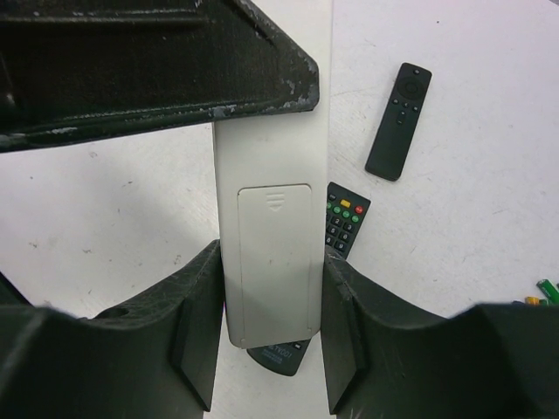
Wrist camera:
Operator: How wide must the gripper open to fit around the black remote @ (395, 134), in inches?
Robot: 1.4 inches
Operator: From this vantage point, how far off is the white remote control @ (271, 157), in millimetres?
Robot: 103 millimetres
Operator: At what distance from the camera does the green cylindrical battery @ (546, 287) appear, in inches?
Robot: 13.3 inches
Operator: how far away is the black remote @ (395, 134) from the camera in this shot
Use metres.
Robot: 0.376 metres
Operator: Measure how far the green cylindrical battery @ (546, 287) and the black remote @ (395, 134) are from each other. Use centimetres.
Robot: 21.4 centimetres
